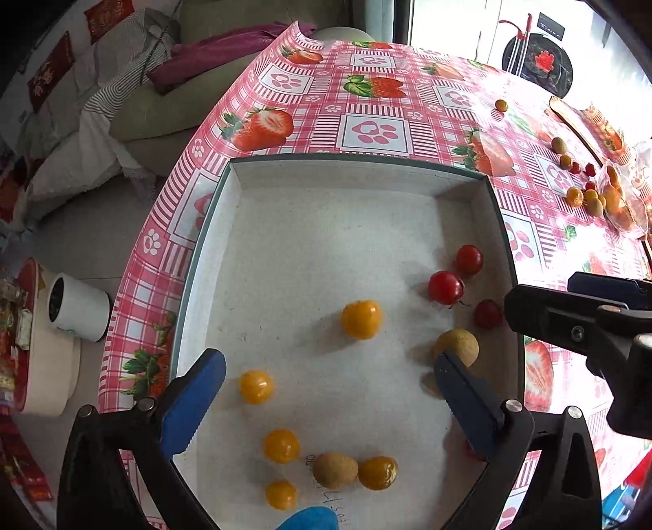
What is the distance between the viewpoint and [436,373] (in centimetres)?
10.3

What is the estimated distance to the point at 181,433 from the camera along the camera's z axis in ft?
0.206

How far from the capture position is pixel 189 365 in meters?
0.136

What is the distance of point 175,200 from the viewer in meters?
0.164

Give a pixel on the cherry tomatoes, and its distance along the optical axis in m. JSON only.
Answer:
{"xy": [446, 288], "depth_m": 0.144}

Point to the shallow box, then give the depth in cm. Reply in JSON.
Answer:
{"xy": [326, 171], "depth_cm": 17.9}

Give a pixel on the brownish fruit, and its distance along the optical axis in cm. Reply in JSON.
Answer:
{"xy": [335, 470], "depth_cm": 10.6}

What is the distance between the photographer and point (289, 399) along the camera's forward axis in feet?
0.465

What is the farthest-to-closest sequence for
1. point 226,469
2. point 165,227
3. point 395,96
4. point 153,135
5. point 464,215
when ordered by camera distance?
point 153,135 → point 395,96 → point 464,215 → point 165,227 → point 226,469

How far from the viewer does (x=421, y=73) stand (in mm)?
287

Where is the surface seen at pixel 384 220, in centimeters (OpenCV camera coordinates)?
(4.2, -4.3, 18.3)

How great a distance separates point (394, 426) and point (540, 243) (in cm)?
20.5

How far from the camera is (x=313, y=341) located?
15.4cm

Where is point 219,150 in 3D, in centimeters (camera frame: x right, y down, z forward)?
(-10.4, -12.2, 20.1)

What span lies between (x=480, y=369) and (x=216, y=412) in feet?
0.591

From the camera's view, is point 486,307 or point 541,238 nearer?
point 486,307

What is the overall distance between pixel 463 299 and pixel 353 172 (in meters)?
0.123

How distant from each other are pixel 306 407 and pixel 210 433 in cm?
7.2

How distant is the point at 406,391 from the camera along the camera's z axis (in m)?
0.139

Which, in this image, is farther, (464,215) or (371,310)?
(464,215)
